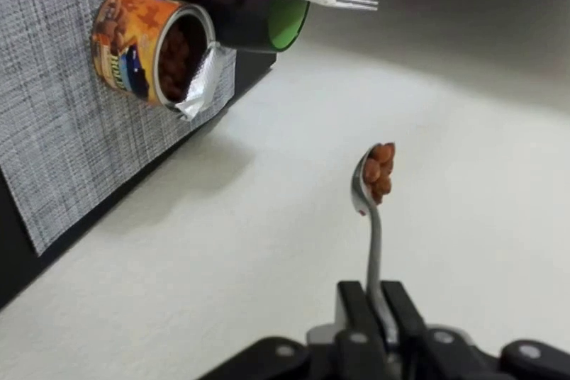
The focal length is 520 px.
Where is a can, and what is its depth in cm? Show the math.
Position in the image: (147, 59)
Opposite edges: (92, 36), (200, 60)
Size in pixels = √((200 − 92)² + (60 − 36)²) = 111 px
Physical size ≈ 8.5 cm
Depth = focal length × physical size / size in pixels = 520 × 8.5 / 111 = 39.8 cm
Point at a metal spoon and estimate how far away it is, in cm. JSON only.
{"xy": [378, 298], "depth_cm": 15.5}
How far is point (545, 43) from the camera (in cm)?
79.7
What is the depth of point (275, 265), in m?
0.478
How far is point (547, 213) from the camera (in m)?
0.544
